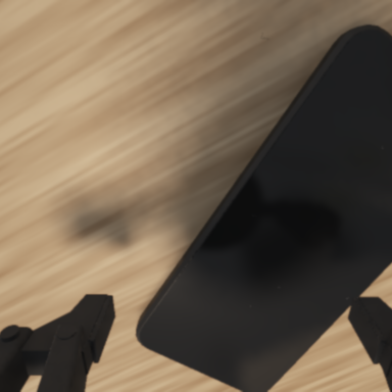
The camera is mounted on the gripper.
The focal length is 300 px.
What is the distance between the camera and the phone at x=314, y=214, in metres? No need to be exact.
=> About 0.11 metres.
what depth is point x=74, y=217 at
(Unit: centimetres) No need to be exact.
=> About 12 centimetres.
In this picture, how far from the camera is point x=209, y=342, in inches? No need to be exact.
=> About 5 inches.
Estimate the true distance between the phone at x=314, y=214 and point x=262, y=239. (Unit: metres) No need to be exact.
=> About 0.02 metres.
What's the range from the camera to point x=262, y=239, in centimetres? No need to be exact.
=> About 12 centimetres.
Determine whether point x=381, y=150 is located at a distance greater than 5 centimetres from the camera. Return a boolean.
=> True
